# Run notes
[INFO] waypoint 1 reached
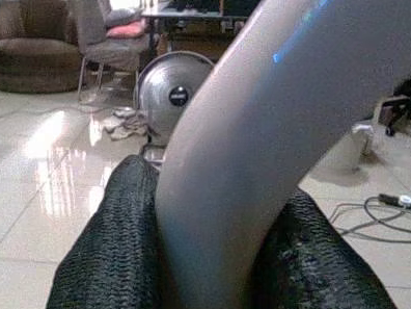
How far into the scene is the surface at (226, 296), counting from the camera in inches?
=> The surface at (226, 296) sits about 3.0 inches away.
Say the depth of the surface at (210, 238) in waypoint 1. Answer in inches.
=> Its depth is about 2.7 inches.
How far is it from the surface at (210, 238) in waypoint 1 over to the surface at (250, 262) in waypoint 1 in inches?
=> ~0.3 inches
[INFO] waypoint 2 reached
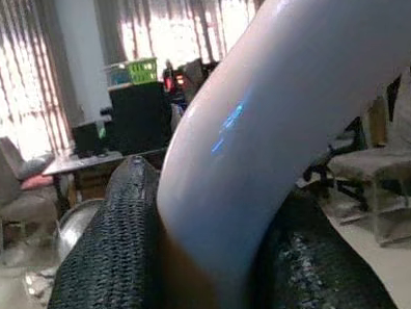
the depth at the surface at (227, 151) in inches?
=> Somewhere near 2.8 inches.
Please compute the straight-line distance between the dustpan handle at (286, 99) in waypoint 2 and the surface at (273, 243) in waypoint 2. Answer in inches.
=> Estimated: 1.0 inches.
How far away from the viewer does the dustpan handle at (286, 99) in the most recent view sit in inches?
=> I'd say 2.7 inches.
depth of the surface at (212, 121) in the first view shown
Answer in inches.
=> It's 2.6 inches away.
